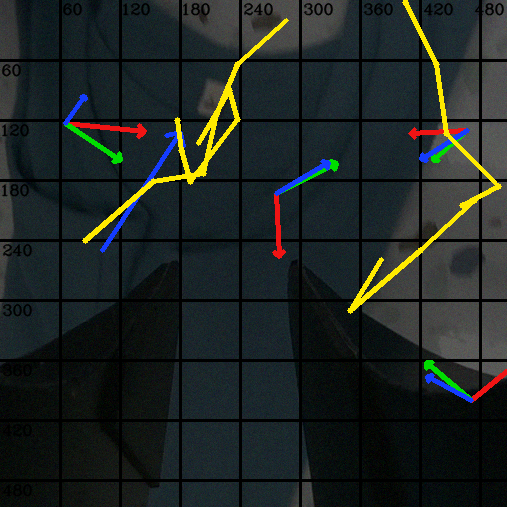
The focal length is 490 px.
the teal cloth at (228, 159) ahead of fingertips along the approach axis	9.2 centimetres
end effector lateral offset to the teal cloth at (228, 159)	left 0.3 centimetres
